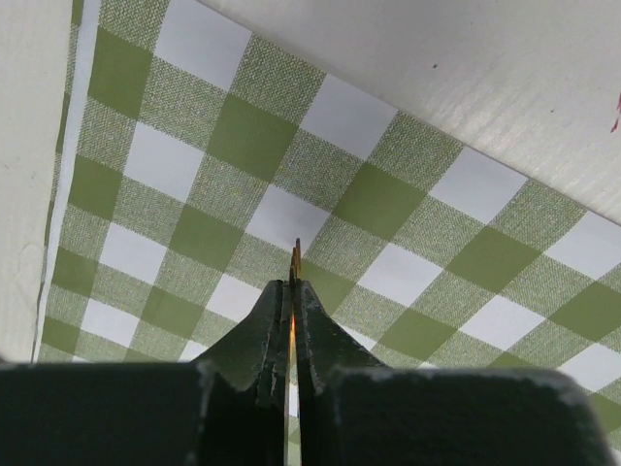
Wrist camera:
additional distance the point at [98, 356] beyond the point at [98, 146]: 2.6 inches
depth at the point at [604, 392]: 7.8 inches
nearer of the point at [76, 35] and the point at [436, 305]: The point at [76, 35]
